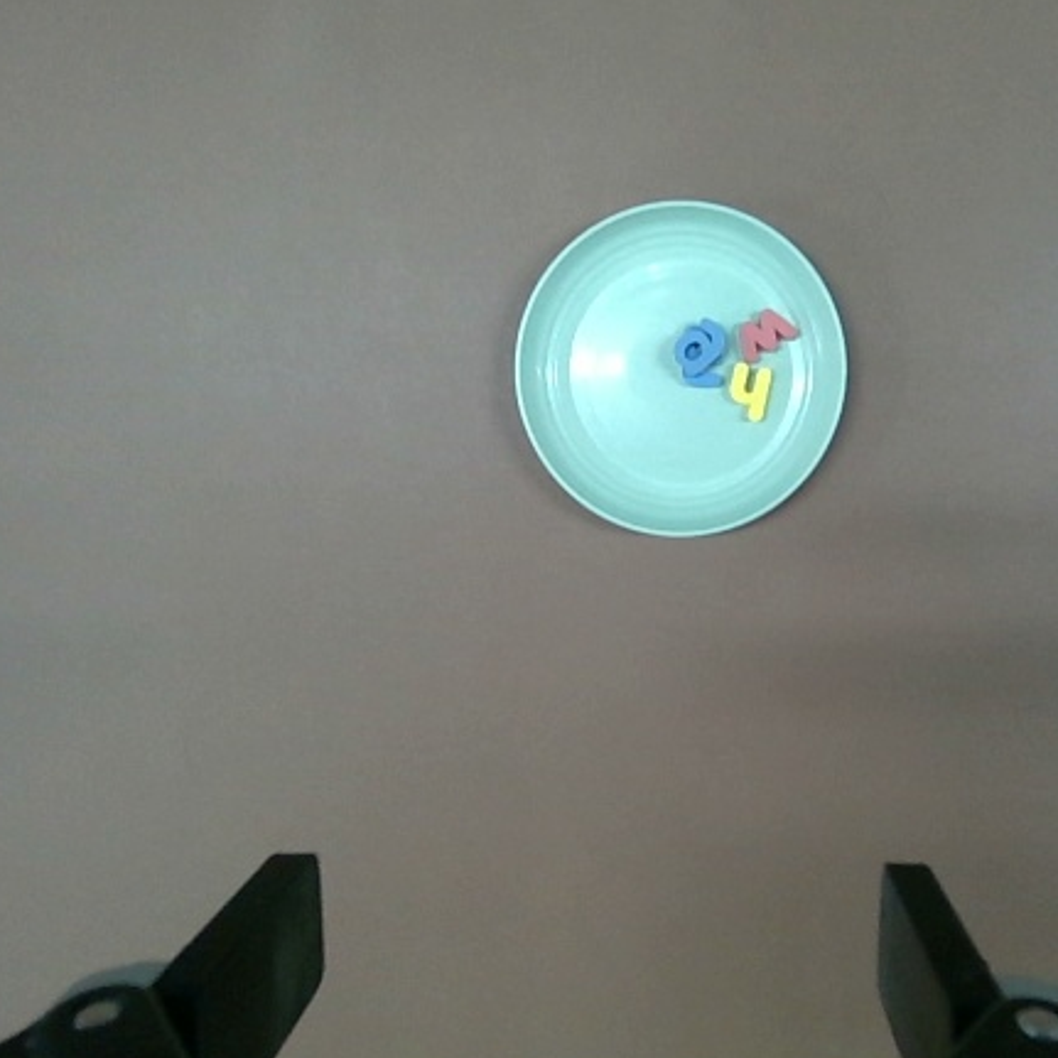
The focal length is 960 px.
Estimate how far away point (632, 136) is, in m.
0.58
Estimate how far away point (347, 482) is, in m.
0.61
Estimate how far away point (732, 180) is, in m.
0.58
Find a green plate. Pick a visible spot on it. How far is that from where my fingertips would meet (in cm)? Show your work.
Where the fingertips would meet: at (603, 910), depth ~ 16.4 cm
Green plate: at (664, 455), depth ~ 59.7 cm
Forward = object depth - fingertip depth = 59.7 - 16.4 = 43.3 cm
Right of the fingertips ~ 1.1 cm
Down from the fingertips ~ -12.2 cm
Distance = sqrt(forward**2 + right**2 + down**2) = sqrt(43.3**2 + 1.1**2 + (-12.2)**2) = 45.0 cm
